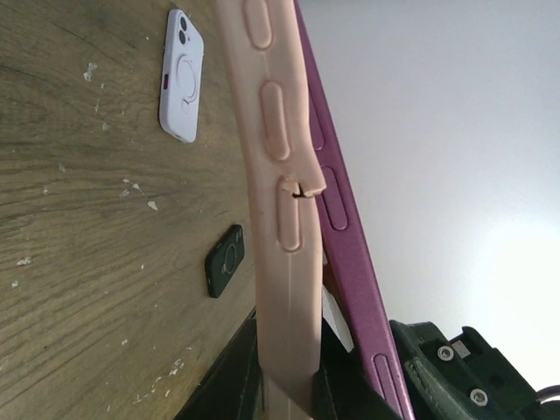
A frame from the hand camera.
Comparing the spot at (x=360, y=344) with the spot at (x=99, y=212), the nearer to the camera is the spot at (x=360, y=344).
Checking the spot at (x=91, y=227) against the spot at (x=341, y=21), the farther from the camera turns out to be the spot at (x=341, y=21).
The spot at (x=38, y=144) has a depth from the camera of 24.7 cm.
